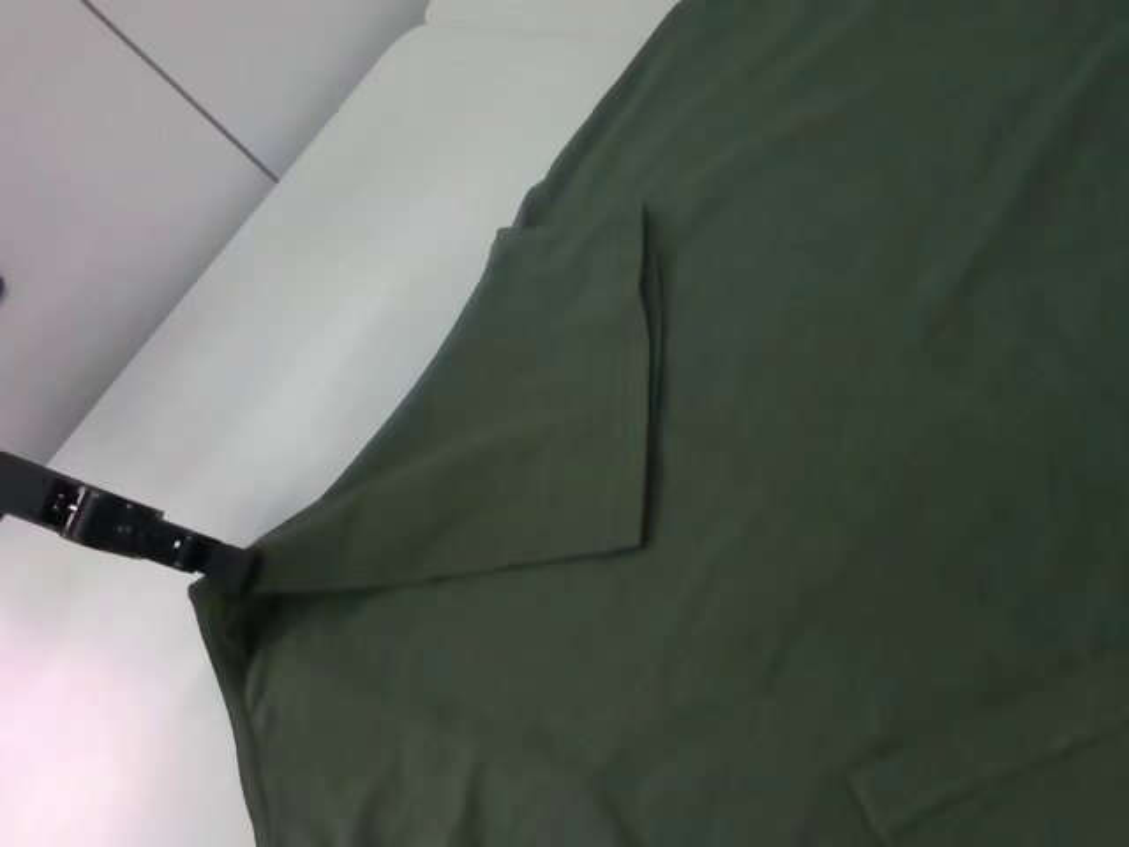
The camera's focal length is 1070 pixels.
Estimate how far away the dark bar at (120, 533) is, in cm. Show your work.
Real span: about 2.4 cm
Edge pixels: (114, 553), (132, 500)
Span in the image = sqrt((132 - 114)^2 + (553 - 500)^2) = 56 px
Distance = focal length * real span / span in the image = 1070 * 2.4 / 56 = 45.9 cm
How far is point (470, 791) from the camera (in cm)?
39.7
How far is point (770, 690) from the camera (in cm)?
34.9
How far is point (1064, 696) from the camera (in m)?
0.297
